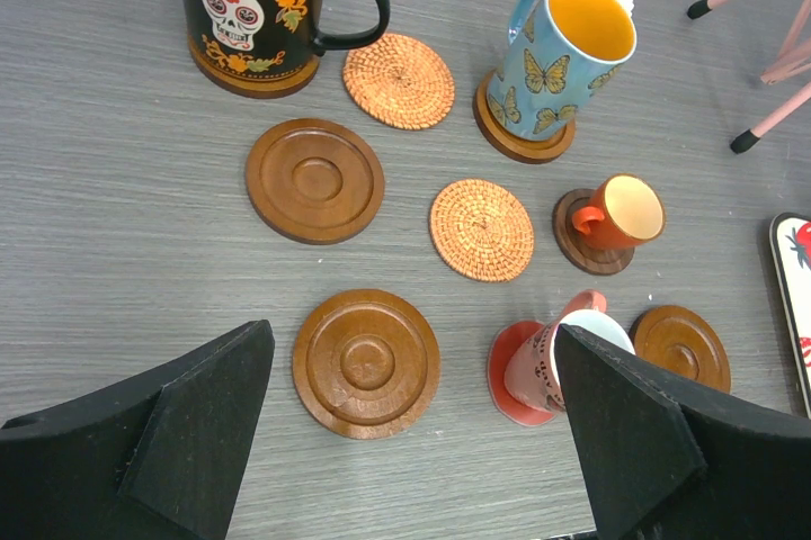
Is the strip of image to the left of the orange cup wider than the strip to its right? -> yes
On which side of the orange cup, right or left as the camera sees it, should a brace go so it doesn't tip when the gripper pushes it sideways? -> right
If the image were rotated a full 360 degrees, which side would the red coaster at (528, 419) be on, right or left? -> right
